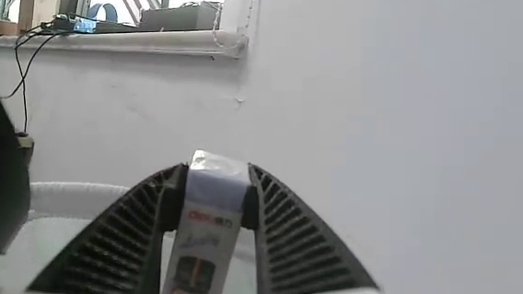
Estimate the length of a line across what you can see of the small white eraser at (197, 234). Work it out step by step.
True size: about 1.7 cm
Edges: (177, 230), (235, 243)
Size in the image = sqrt((235 - 177)^2 + (243 - 230)^2) = 59 px
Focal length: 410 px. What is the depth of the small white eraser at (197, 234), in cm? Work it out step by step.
Distance from the camera = focal length * true size / size in the image = 410 * 1.7 / 59 = 11.8 cm
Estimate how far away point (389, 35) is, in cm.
39.6
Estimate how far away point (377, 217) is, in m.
0.392
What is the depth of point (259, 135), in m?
0.502
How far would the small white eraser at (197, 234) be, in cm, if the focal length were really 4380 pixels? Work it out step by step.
Distance from the camera = focal length * true size / size in the image = 4380 * 1.7 / 59 = 126.2 cm
